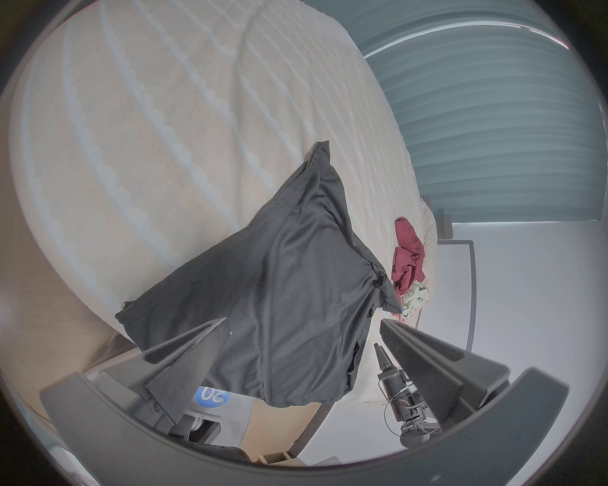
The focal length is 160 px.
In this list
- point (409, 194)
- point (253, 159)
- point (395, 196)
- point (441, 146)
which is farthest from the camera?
point (441, 146)

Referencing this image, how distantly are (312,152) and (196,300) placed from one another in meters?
0.28

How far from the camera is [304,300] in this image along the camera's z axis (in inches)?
10.04

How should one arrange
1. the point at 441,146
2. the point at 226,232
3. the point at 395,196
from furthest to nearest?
the point at 441,146 > the point at 395,196 > the point at 226,232

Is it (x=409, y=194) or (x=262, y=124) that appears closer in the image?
(x=262, y=124)

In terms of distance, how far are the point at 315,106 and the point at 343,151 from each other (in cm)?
11.9

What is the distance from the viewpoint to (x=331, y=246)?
0.30 metres

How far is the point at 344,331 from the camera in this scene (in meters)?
0.34

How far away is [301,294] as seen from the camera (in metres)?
0.25

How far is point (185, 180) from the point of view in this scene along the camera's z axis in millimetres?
143

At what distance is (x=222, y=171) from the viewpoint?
0.557 feet

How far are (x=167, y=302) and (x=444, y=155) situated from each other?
1840 millimetres

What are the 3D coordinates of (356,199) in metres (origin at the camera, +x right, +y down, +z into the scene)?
(0.131, -0.105, 0.382)

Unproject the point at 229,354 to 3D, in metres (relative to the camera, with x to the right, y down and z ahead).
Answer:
(-0.090, 0.138, 0.167)

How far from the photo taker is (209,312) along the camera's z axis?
15.3cm

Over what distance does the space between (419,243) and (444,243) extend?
994 mm

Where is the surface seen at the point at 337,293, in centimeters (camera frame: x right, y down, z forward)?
(6.9, 10.2, 31.7)

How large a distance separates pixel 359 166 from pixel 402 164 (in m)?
0.62

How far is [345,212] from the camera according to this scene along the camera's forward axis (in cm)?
30.2

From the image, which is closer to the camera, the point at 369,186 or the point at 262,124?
the point at 262,124

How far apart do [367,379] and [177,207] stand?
28.72 inches

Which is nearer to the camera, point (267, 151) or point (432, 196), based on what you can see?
point (267, 151)

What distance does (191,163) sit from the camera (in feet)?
0.48
